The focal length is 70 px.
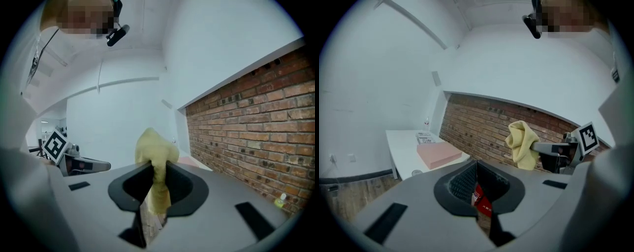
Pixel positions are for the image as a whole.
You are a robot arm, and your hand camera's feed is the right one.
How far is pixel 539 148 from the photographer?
155 millimetres

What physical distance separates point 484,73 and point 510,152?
973 mm

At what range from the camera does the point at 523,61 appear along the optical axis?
598 mm

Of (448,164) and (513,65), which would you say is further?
(513,65)

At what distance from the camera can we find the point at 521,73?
2.022ft

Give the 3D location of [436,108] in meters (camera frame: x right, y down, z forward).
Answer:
(-0.603, -0.253, 1.058)

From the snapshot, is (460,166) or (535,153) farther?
(535,153)

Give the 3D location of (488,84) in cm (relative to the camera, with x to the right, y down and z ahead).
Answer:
(14.6, -45.2, 76.2)

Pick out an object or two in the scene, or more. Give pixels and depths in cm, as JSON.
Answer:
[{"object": "cloth", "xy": [521, 144], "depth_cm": 18.6}]

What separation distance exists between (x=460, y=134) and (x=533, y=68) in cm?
121.8

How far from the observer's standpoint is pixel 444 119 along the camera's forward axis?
1196 millimetres

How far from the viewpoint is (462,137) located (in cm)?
103.8

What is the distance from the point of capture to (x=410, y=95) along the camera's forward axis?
75.0 centimetres

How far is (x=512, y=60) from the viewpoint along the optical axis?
0.649 metres

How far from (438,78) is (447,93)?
10.71 inches

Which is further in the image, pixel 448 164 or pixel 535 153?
pixel 448 164

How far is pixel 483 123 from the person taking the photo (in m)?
0.931

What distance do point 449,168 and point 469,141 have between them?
923 mm
